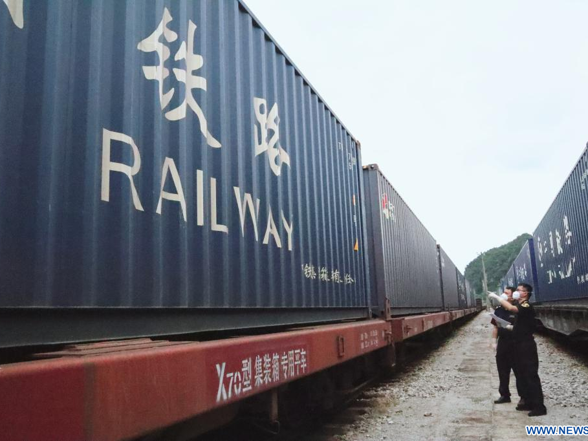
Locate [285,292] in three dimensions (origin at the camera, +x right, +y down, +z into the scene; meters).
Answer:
(-0.06, 0.53, 3.72)

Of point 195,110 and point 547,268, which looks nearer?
point 195,110

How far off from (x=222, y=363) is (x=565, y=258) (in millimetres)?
9833

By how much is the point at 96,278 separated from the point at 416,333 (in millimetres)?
6137

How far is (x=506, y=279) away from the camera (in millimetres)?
34300

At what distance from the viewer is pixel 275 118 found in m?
3.89

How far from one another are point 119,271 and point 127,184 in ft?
1.27

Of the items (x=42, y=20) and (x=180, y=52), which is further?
(x=180, y=52)

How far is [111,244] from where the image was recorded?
213 cm

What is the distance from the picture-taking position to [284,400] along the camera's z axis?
13.8 feet

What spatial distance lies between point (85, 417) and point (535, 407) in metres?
4.72

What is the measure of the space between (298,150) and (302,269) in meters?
1.02

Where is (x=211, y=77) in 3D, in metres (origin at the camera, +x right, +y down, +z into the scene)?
(-0.49, -0.86, 3.03)

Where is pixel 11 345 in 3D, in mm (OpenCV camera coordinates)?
(-928, 412, 1664)

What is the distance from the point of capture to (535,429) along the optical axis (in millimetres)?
4442

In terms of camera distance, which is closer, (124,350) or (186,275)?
(124,350)

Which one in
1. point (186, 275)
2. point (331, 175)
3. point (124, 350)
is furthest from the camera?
point (331, 175)

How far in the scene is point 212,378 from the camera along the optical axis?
2175 mm

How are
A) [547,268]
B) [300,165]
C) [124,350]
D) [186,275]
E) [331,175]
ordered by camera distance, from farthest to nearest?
[547,268]
[331,175]
[300,165]
[186,275]
[124,350]

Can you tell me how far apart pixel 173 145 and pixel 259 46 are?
1.56 metres

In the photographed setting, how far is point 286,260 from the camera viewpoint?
12.4 ft

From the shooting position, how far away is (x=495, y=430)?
4428mm

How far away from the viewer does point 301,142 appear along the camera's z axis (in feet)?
14.6
